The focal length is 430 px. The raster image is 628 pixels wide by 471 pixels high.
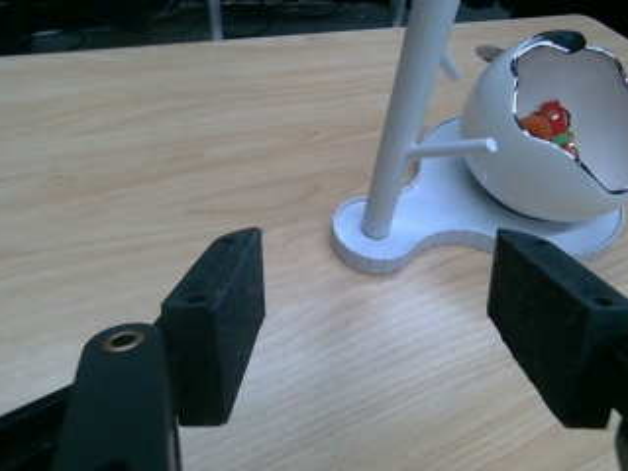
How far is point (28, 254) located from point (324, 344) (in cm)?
18.7

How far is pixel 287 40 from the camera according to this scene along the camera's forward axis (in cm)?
47.2

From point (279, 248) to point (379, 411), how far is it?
120 mm

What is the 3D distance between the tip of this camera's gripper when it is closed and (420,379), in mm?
150

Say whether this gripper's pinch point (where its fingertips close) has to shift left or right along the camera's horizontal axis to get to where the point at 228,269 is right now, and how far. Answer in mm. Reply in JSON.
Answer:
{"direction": "left", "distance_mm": 32}

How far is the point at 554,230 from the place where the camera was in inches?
11.90

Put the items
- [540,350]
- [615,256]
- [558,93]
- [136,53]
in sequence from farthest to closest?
[136,53], [558,93], [615,256], [540,350]

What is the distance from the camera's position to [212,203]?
1.008 feet

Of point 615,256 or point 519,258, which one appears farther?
point 615,256

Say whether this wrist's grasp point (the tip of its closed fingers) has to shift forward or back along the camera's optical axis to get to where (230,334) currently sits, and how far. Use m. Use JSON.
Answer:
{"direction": "back", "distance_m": 0.033}

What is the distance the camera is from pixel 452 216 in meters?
0.301

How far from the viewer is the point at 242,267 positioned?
0.286ft

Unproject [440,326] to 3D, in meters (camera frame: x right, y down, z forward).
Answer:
(0.078, 0.056, 0.259)

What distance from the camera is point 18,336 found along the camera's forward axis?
233 mm

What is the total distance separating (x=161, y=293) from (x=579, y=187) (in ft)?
0.842

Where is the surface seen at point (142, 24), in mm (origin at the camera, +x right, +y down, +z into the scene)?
(-575, -709, 1458)

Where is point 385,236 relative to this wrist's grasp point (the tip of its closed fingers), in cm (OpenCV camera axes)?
(3.2, -0.7, 17.0)

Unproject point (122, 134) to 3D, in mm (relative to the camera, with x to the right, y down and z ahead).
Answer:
(-151, -80, 345)

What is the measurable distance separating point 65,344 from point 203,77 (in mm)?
273

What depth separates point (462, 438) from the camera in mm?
217

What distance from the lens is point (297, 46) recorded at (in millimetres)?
465

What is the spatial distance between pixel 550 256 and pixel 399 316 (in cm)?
18.2

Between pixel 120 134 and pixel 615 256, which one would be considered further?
pixel 120 134

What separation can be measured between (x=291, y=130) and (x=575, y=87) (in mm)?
231

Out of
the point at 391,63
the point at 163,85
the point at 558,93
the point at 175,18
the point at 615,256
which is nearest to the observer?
the point at 615,256

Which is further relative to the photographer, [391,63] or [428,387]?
[391,63]

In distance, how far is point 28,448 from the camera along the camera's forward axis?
63mm
